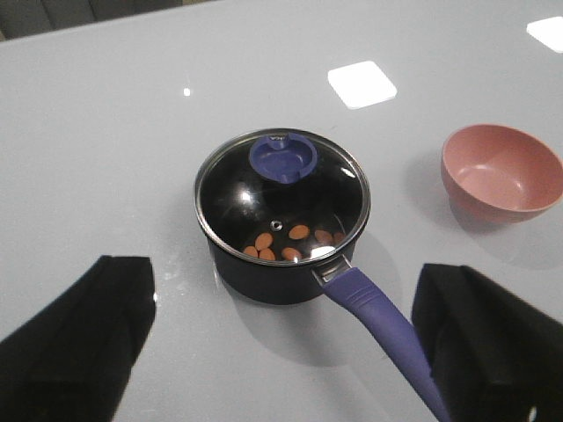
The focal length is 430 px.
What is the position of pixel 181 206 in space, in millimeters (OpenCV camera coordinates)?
(-121, 18, 518)

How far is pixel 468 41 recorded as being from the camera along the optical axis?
745 millimetres

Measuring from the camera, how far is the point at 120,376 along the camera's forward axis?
84 millimetres

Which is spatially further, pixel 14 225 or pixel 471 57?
pixel 471 57

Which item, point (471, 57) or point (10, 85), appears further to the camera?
point (471, 57)

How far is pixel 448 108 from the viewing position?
0.635 m

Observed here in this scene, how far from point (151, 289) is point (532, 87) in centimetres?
72.5

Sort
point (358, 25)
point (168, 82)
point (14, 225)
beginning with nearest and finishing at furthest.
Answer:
1. point (14, 225)
2. point (168, 82)
3. point (358, 25)

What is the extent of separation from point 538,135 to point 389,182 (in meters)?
0.236

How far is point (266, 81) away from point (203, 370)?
1.436ft

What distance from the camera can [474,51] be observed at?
2.391ft

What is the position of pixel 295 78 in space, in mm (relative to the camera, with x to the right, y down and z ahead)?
(20, -178, 680)

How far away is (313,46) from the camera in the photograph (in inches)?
28.94

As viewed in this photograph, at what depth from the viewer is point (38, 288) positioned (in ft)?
1.472

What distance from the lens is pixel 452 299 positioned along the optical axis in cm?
9.0

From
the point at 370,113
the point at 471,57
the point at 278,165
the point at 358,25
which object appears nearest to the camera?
the point at 278,165

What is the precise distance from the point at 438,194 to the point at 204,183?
28.8cm

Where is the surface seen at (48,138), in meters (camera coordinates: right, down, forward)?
(-0.315, -0.072, 0.587)

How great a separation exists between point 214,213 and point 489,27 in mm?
647

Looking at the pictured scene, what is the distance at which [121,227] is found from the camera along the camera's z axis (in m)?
0.498

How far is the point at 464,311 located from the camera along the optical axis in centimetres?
8.7

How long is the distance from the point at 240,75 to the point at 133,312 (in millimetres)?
627

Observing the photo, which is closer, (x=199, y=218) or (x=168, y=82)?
(x=199, y=218)
